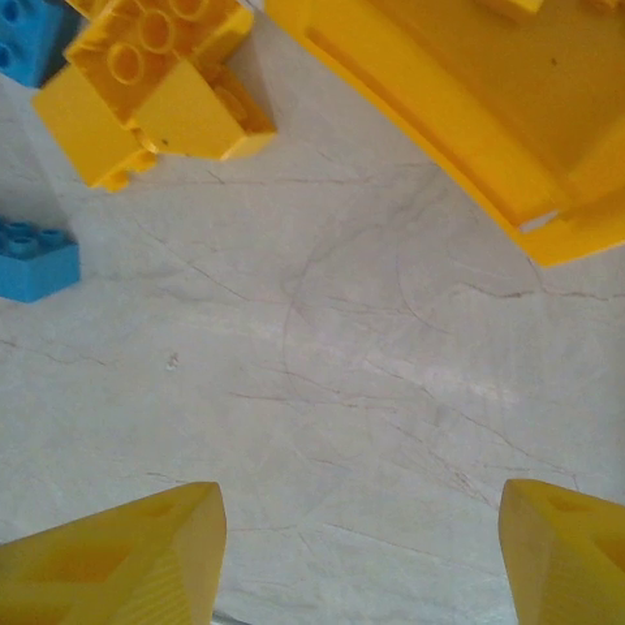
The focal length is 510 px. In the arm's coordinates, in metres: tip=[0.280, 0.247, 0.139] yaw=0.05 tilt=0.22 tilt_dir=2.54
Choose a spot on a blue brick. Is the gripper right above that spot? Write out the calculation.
Blue brick: at (7, 254)
Going straight down, the gripper lands at: (411, 302)
Offset right in the image: about -0.160 m
Offset up in the image: about 0.023 m
Image right, in the arm's axes = (cos(yaw), sin(yaw)) = (cos(0.05), sin(0.05)) = (0.999, 0.050)
Image up, in the arm's axes = (-sin(yaw), cos(yaw)) = (-0.050, 0.999)
Move = offset right * image right + offset up * image up = -0.160 * (0.999, 0.050) + 0.023 * (-0.050, 0.999) = (-0.161, 0.015) m
Target = tip + move = (0.280, 0.247) + (-0.161, 0.015) = (0.119, 0.262) m
Length of the move = sqrt((-0.161)^2 + 0.015^2) = 0.162 m
Lined up (within 0.02 m)? 0.162 >= 0.02, so no
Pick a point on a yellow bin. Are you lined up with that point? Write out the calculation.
Yellow bin: at (567, 117)
Going straight down, the gripper lands at: (411, 302)
Offset right in the image: about 0.053 m
Offset up in the image: about 0.070 m
Image right, in the arm's axes = (cos(yaw), sin(yaw)) = (cos(0.05), sin(0.05)) = (0.999, 0.050)
Image up, in the arm's axes = (-sin(yaw), cos(yaw)) = (-0.050, 0.999)
Move = offset right * image right + offset up * image up = 0.053 * (0.999, 0.050) + 0.070 * (-0.050, 0.999) = (0.049, 0.073) m
Target = tip + move = (0.280, 0.247) + (0.049, 0.073) = (0.329, 0.320) m
Length of the move = sqrt(0.049^2 + 0.073^2) = 0.088 m
Lined up (within 0.02 m)? 0.088 >= 0.02, so no
